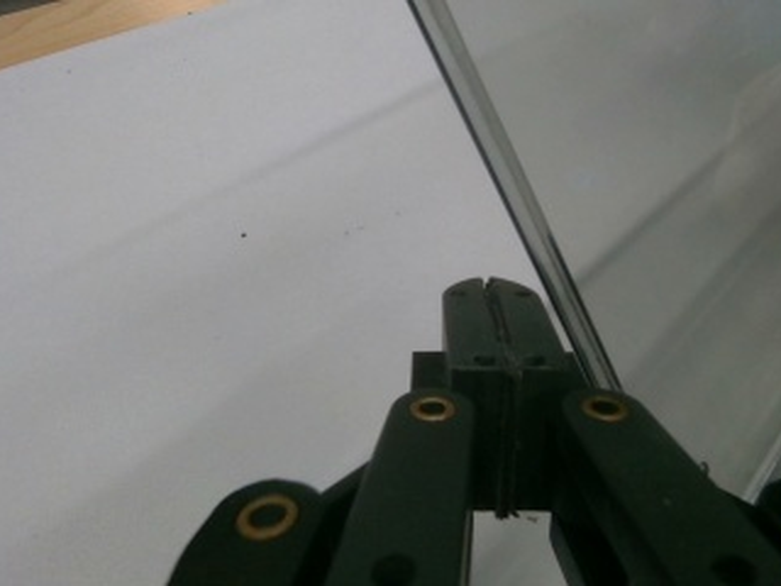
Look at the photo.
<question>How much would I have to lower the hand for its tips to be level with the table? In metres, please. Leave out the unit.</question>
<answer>0.047</answer>
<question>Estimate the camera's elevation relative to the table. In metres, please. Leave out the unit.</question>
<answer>0.141</answer>
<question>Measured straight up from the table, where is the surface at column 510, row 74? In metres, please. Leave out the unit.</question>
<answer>0.000</answer>
